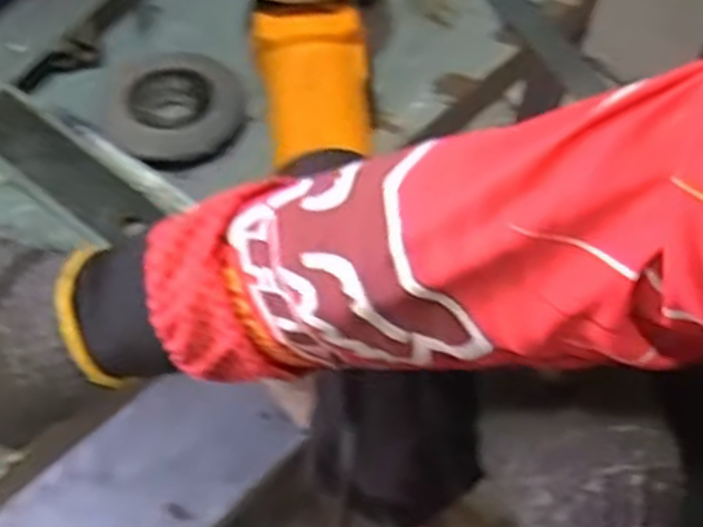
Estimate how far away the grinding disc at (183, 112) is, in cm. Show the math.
Endpoints: (103, 113), (247, 113)
Physical size ≈ 9.4 cm
Size in the image = 247 − 103 = 144 px
Focal length ≈ 920 px
Distance = focal length × physical size / size in the image = 920 × 9.4 / 144 = 60.1 cm
